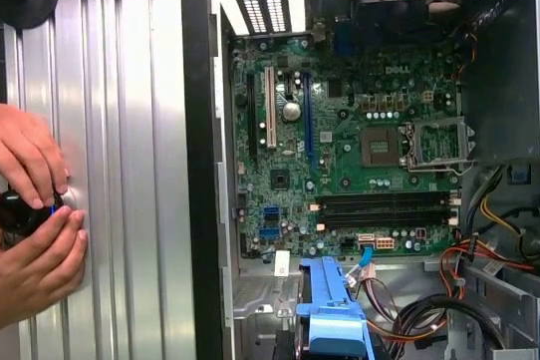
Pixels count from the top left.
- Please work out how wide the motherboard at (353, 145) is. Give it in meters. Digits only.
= 0.248
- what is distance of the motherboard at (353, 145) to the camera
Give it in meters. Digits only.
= 0.430
